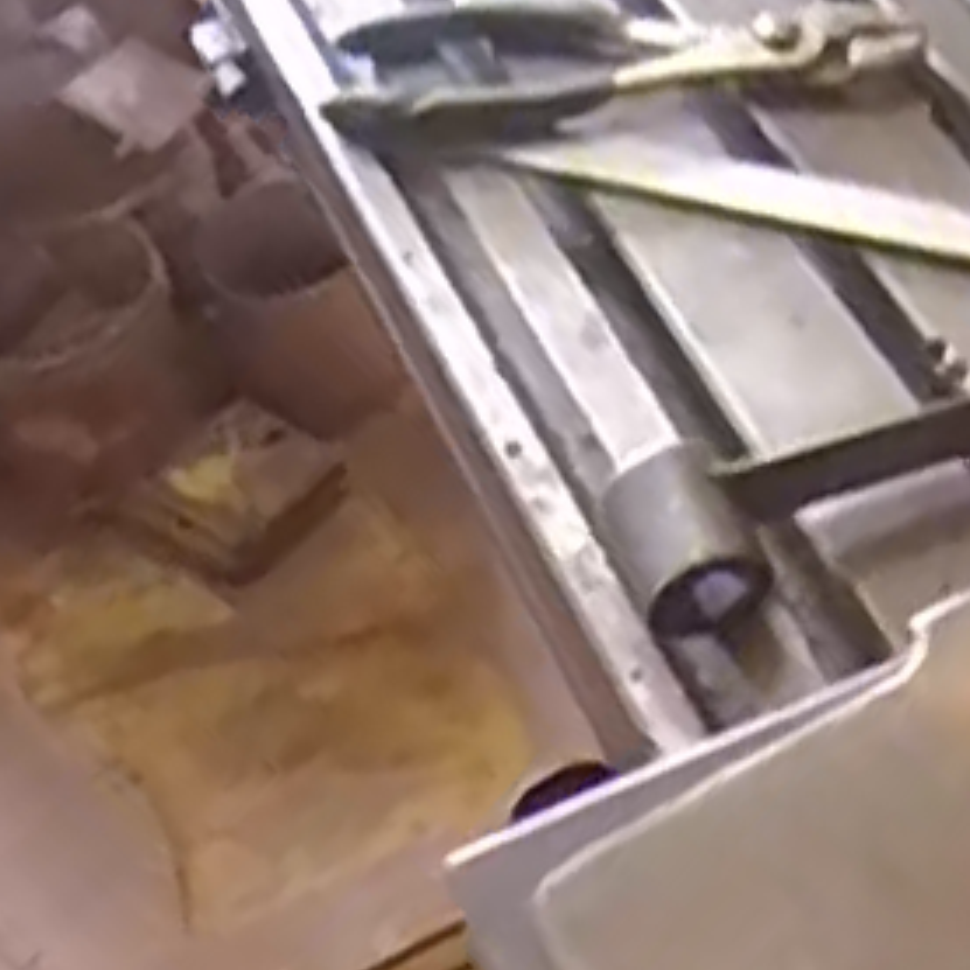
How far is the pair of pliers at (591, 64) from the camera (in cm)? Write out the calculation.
Opposite edges: (336, 50), (923, 50)
True size parallel to the image plane ≈ 20.0 cm
Apparent size = 923 - 336 = 587 px
Focal length ≈ 2000 px
Distance = focal length · true size / apparent size = 2000 · 20.0 / 587 = 68.1 cm
